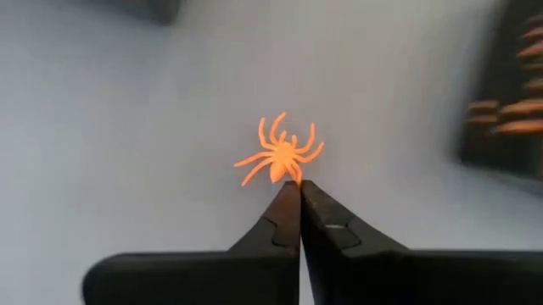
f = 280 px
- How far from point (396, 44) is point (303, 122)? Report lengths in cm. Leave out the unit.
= 5.5
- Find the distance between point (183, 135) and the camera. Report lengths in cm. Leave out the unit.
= 11.1
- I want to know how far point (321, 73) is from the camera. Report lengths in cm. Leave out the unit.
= 11.8
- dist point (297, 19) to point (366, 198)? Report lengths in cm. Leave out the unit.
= 8.3
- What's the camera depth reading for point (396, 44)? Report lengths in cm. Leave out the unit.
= 12.2
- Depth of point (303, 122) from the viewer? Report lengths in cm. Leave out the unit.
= 11.6
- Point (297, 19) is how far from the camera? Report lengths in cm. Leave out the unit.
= 11.8
